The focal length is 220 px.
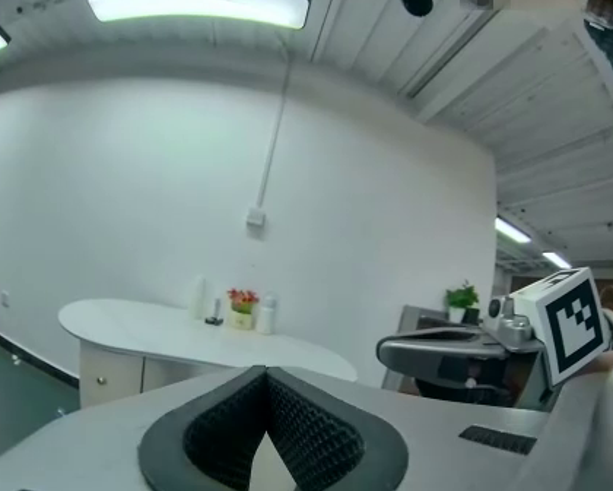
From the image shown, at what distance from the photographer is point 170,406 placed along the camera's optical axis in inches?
2.26

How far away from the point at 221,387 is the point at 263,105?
1507mm

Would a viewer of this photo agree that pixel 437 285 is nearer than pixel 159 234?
No

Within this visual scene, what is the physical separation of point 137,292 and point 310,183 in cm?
116.4

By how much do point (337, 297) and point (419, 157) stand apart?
113.9 centimetres

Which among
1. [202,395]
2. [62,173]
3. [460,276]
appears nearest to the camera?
[202,395]

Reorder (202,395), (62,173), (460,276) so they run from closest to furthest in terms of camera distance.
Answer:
1. (202,395)
2. (62,173)
3. (460,276)

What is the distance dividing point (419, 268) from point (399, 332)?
0.428m

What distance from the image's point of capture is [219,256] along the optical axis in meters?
1.103

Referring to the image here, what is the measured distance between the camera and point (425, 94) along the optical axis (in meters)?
1.421

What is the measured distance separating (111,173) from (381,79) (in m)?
1.983

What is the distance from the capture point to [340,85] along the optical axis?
139.7 cm

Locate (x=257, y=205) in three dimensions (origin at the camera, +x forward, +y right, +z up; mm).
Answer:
(1179, -263, 224)

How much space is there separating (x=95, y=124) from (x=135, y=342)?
58.24 inches

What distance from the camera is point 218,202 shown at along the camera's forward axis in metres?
1.125

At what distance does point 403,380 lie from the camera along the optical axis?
1147mm

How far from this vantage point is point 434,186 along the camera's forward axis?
1501mm

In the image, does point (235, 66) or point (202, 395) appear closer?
point (202, 395)

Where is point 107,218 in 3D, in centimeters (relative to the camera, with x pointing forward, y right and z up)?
(94.6, -113.1, 17.8)

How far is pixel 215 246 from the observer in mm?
1102

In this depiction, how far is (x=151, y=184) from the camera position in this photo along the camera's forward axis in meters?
1.032

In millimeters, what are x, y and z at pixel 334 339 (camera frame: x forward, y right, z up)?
(1225, 177, -540)
